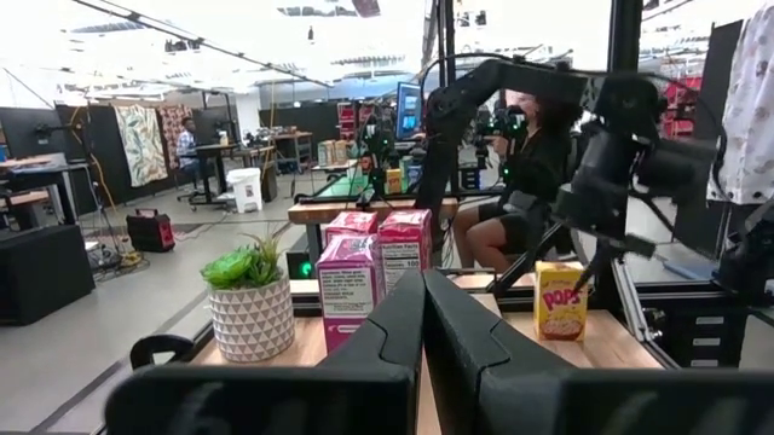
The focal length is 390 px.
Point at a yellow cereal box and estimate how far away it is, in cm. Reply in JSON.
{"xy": [560, 303], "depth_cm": 62.1}
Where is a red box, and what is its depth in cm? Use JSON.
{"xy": [353, 222], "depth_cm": 39.3}
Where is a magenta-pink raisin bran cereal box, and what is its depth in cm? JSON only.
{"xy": [351, 276], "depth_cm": 28.5}
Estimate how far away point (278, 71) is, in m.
5.280
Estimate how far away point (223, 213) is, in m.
5.640
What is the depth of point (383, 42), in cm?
511.9
